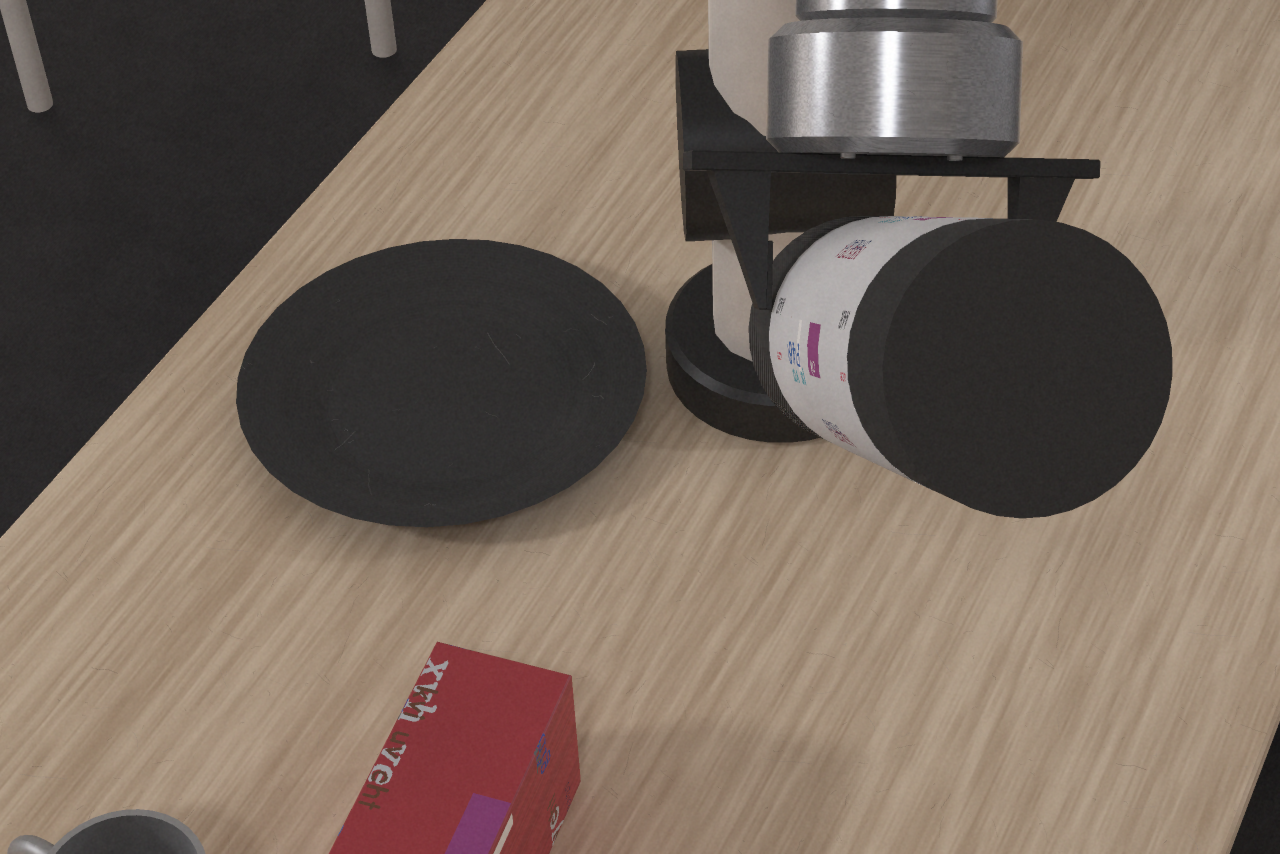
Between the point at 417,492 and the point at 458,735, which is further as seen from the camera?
the point at 417,492

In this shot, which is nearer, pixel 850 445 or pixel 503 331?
pixel 850 445

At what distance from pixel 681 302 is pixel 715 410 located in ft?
0.23

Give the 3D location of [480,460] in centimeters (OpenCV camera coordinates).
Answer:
(-8.3, 1.7, 121.0)

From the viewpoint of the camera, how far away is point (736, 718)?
1093 mm

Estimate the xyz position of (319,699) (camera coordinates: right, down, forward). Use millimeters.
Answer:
(-153, 130, 1109)

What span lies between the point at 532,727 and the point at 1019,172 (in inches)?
14.75

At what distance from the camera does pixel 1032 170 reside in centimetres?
73.0

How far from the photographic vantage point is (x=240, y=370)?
4.063ft

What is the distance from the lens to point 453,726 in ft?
3.27

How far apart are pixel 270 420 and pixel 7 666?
18.8 centimetres

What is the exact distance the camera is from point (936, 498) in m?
1.19

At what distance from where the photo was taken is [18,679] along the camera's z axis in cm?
112.3

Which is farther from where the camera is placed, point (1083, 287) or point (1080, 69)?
point (1080, 69)

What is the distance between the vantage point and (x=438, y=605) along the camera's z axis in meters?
1.15

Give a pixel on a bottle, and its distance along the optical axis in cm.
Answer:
[969,355], 58.7 cm

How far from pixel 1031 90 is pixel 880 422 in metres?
0.86

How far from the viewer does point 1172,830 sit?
1041mm
